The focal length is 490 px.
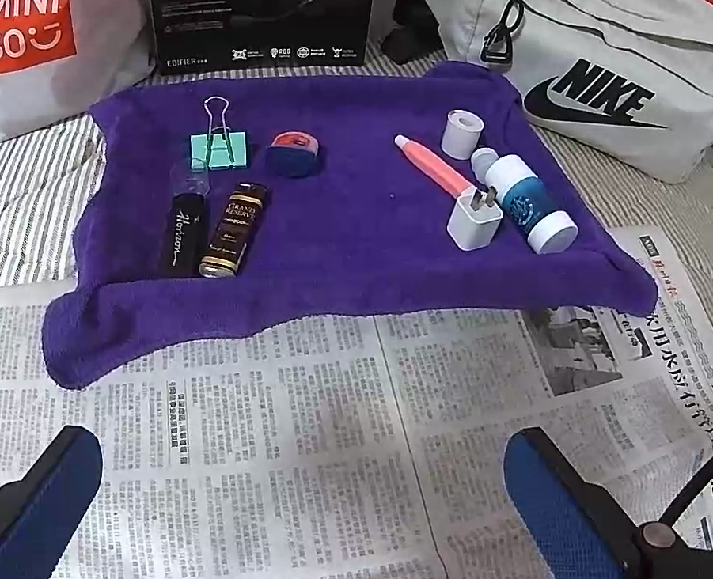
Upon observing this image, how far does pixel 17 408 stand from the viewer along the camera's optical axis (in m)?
0.22

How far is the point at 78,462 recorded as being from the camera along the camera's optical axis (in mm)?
88

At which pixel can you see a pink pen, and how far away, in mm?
(426, 161), 360 mm

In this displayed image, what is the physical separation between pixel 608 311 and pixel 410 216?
16.0 centimetres

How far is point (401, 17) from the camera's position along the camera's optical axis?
0.50m

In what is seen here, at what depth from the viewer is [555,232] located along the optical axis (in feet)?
1.00

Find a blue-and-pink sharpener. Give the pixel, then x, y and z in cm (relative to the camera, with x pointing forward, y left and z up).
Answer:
[293, 150], at (33.5, 4.3, 9.9)

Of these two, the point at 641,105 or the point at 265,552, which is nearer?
the point at 265,552

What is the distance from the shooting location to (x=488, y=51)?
1.241 ft

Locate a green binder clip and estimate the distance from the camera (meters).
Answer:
(218, 146), 0.337 meters

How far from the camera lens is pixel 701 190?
44.3cm

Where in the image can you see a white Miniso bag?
(10, 5)

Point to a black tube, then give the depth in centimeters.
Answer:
(184, 234), 28.8 centimeters

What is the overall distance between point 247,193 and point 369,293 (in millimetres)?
115

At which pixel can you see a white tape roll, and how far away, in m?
(463,131), 0.364 m

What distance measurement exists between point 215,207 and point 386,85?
185 millimetres

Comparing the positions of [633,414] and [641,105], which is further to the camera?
[641,105]

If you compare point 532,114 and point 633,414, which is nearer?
point 633,414

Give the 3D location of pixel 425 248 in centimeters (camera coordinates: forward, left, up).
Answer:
(32.2, -4.6, 2.7)

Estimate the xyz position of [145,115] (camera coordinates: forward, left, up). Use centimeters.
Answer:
(33.8, 16.3, 13.8)

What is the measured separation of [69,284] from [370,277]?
0.19 meters

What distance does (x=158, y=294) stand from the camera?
0.24m

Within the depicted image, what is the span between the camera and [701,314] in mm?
319
